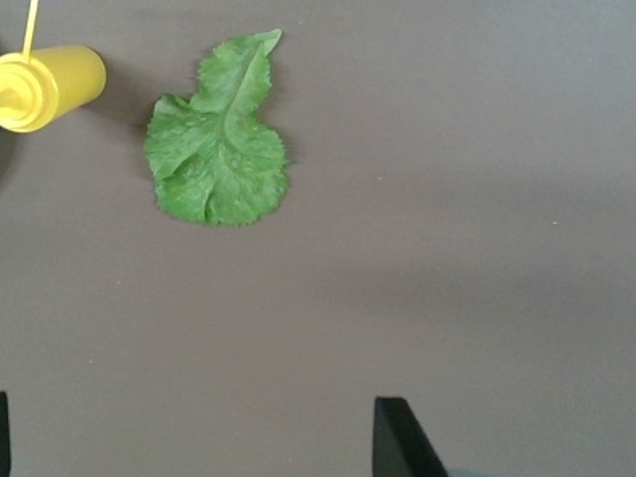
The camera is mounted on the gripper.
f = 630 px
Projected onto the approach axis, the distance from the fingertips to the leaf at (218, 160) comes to 36 centimetres.
